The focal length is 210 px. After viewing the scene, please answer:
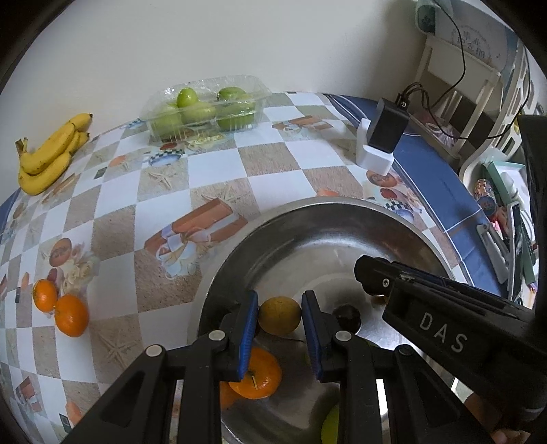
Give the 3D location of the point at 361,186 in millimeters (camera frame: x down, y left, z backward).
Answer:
(-67, -106, -241)

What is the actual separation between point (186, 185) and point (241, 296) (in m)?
0.142

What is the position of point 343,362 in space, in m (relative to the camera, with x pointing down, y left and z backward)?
(0.047, -0.025, -0.068)

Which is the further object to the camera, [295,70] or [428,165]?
[295,70]

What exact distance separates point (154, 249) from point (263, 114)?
0.276 m

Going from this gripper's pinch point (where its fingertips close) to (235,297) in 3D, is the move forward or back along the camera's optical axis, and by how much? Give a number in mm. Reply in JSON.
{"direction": "forward", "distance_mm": 22}

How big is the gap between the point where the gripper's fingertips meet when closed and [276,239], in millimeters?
55

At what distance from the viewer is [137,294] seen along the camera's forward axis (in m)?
0.153

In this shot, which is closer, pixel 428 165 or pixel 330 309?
pixel 330 309

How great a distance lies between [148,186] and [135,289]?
125 millimetres

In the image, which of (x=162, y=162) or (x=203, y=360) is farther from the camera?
(x=162, y=162)

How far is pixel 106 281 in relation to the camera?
0.500 feet

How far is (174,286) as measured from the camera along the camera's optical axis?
16.1 centimetres

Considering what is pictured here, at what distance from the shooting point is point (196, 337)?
0.379ft

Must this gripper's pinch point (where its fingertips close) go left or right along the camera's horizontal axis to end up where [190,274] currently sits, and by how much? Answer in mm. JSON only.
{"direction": "left", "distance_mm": 74}

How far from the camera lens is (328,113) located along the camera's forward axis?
337mm

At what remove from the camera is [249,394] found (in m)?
0.107

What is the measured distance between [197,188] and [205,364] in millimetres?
194

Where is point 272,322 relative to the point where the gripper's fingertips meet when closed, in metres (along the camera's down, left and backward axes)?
(0.014, 0.002, 0.013)

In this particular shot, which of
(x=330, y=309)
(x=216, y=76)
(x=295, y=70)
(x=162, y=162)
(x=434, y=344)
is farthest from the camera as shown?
(x=295, y=70)

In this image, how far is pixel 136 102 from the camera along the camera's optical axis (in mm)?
277

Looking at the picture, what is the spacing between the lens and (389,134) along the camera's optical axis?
0.217 m

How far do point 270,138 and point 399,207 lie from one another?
19.9 cm

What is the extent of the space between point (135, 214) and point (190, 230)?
0.074 metres

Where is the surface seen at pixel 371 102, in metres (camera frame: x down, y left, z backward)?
(-0.358, -0.243, -0.419)

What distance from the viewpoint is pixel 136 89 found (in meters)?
0.256

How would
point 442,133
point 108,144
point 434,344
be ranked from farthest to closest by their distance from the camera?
1. point 442,133
2. point 108,144
3. point 434,344
